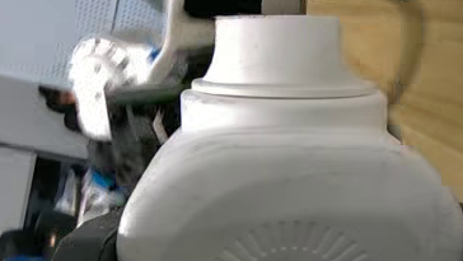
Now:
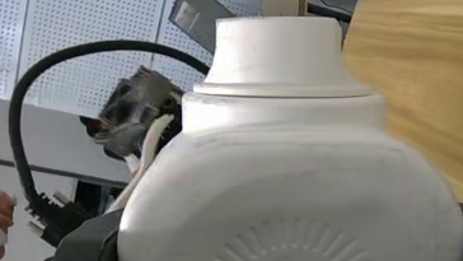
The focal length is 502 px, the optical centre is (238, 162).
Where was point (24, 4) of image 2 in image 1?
out of view
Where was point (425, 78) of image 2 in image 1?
[375, 32]
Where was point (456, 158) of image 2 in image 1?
[401, 105]
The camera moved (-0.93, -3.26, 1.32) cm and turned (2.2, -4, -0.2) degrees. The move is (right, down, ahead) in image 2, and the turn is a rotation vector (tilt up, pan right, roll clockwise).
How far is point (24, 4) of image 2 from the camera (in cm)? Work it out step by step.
Match in image 1: out of view, so can't triangulate
Depth by eye ~ 123.1 cm
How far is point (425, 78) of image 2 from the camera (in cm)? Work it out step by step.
Match in image 1: (375, 32)
Lens distortion: small
Corrected for the turn = (375, 32) rotated by (-2.2, 4, 0.2) degrees = (412, 50)
Disparity in y = 50 - 78 = -28 px
Pixels from centre = 50 - 162 = -112 px
Depth = (focal length * move down - pixels from centre * move ahead) / disparity = (502 * (-3.26) - (-112) * 1.32) / (-28) = (-1636.52 - (-147.84)) / (-28) = -1488.68 / (-28) = 53.2 cm
